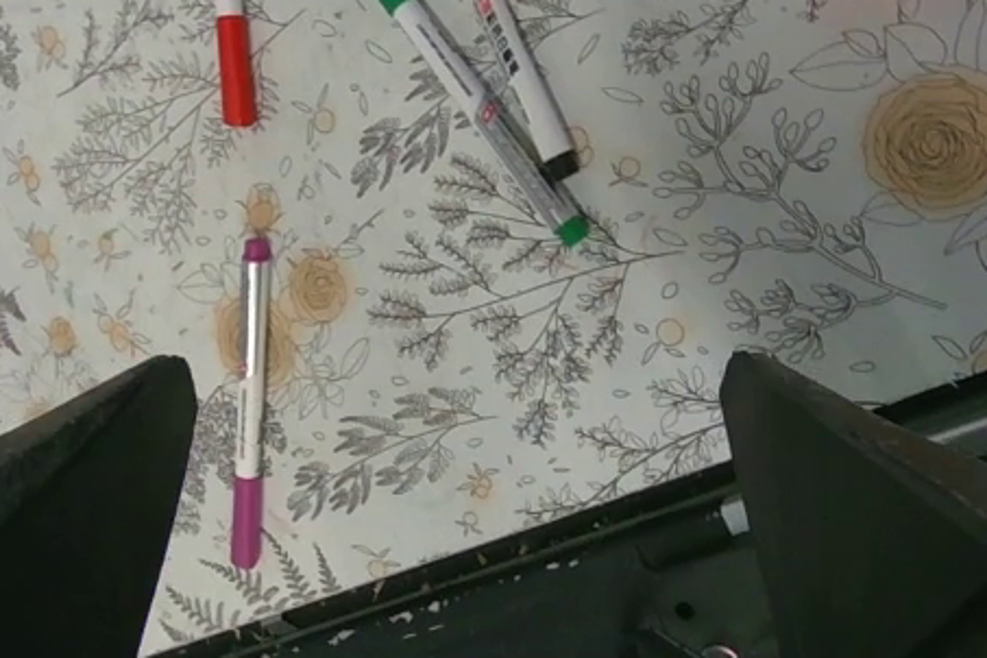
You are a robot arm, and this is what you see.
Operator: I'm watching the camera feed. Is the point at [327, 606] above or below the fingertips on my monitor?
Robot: below
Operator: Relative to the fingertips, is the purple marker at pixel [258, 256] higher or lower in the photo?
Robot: higher
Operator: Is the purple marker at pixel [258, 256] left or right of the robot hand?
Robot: left
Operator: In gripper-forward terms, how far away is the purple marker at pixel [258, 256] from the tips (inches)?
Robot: 6.1 in
